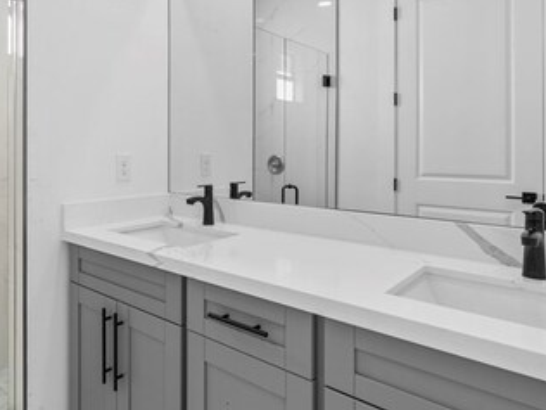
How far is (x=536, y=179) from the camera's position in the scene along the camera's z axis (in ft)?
4.48

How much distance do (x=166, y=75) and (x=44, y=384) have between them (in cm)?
145

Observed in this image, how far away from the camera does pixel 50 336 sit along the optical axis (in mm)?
1683

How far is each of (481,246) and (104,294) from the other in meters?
1.23

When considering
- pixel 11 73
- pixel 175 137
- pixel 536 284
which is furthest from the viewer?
pixel 175 137

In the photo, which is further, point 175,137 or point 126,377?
point 175,137

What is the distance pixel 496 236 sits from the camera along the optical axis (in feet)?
4.64

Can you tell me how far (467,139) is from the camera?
144cm

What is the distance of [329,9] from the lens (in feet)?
5.25

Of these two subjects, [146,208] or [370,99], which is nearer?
[370,99]

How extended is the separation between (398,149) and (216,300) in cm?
78

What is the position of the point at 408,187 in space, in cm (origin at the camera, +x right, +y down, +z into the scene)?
(42, -7, 155)

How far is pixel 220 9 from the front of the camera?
1.94 metres

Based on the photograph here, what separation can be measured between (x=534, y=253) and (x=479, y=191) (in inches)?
9.5

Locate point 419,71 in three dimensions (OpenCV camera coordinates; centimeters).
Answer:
(45, -44, 148)

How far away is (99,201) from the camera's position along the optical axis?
5.88 ft

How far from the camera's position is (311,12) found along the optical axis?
1.65 metres

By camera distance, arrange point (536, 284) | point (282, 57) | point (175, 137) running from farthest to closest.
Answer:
point (175, 137) → point (282, 57) → point (536, 284)

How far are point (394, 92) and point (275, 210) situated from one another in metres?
0.66

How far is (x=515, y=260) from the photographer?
1402 mm

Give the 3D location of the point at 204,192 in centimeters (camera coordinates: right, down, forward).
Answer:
(-32, -6, 195)

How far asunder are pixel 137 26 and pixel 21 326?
1.37 meters
